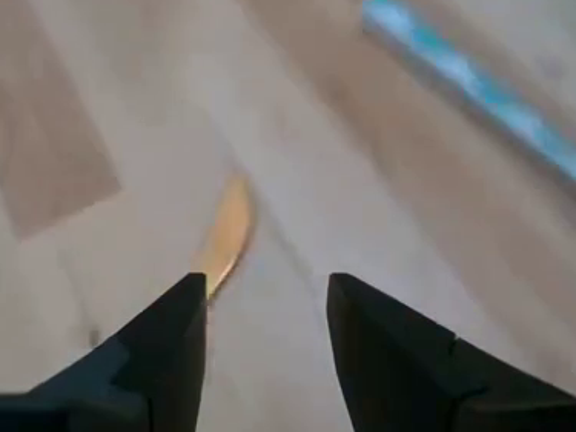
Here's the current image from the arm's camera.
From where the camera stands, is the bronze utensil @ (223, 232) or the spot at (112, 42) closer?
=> bronze utensil @ (223, 232)
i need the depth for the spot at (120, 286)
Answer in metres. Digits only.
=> 0.187
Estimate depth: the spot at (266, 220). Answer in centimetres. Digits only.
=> 20.1
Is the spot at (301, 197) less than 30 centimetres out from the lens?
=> Yep
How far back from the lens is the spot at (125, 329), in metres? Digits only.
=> 0.075
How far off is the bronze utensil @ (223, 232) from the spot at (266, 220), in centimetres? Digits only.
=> 1.8
